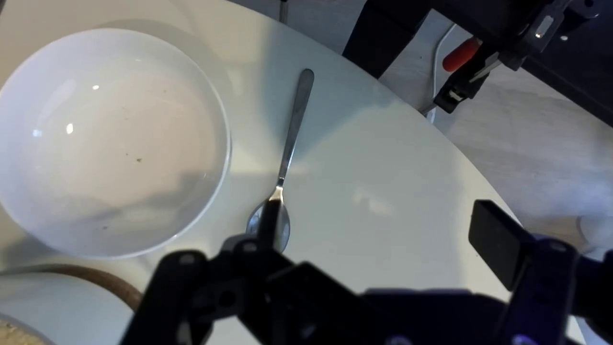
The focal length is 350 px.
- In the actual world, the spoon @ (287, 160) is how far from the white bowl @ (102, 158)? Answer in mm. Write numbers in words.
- one hundred sixty-three millimetres
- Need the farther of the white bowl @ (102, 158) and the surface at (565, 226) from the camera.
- the surface at (565, 226)
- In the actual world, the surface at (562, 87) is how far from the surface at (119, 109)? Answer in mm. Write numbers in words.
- three hundred seventy-eight millimetres
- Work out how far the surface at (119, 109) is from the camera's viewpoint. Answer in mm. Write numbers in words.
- three hundred fourteen millimetres
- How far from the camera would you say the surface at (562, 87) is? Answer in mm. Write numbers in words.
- two hundred eighty-nine millimetres
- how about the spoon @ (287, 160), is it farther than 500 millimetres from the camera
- nope
